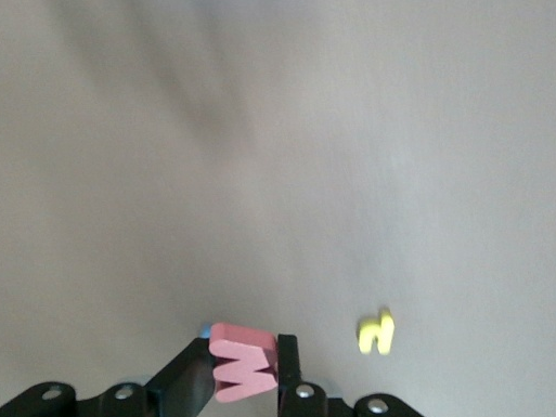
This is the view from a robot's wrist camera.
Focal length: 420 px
Question: Distance between pixel (509, 130) and pixel (307, 281) please
Measure in centimetres.
Answer: 16.3 centimeters.

Question: Distance between pixel (506, 81) and pixel (138, 117) please
Measure in centimetres.
Answer: 21.4 centimeters.

Question: Distance between pixel (534, 225) and pixel (438, 90) please
Measure in centimetres.
Answer: 11.6 centimeters.

Question: How far does pixel (438, 90) lie from the point of view of this shot (centimetres)?
Answer: 23.9 centimeters.

Question: Does the gap between the lens and pixel (307, 281) exceed 10 centimeters?
Answer: Yes.

Question: Which one is less deep in the scene, pixel (509, 130) or pixel (168, 250)?
Answer: Pixel (509, 130).

Question: Of pixel (506, 81) and pixel (534, 225), which lies nearer to the camera?
Answer: Pixel (506, 81).

Question: How far does the camera sit from pixel (138, 117) (centimetres)?
Answer: 25.5 centimeters.

